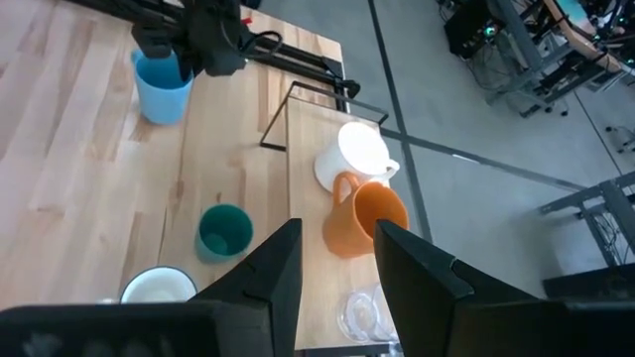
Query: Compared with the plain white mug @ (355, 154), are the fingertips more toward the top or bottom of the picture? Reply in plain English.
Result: The fingertips are nearer the bottom of the picture than the plain white mug @ (355, 154).
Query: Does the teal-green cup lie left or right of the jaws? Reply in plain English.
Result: Hmm, left.
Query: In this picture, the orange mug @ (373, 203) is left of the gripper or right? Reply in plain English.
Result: Going by the photo, right.
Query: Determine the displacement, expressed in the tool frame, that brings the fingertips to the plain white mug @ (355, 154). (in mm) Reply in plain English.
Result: Move 44 mm right, 73 mm down and 334 mm forward.
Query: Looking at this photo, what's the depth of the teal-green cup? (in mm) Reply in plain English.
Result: 523 mm from the camera.
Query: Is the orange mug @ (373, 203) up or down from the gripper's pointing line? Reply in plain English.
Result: In the gripper's own frame, the vertical direction toward the orange mug @ (373, 203) is down.
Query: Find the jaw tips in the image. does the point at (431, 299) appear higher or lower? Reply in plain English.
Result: The point at (431, 299) is lower in the image.
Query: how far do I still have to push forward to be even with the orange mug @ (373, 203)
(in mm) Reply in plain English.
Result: Close to 314 mm.
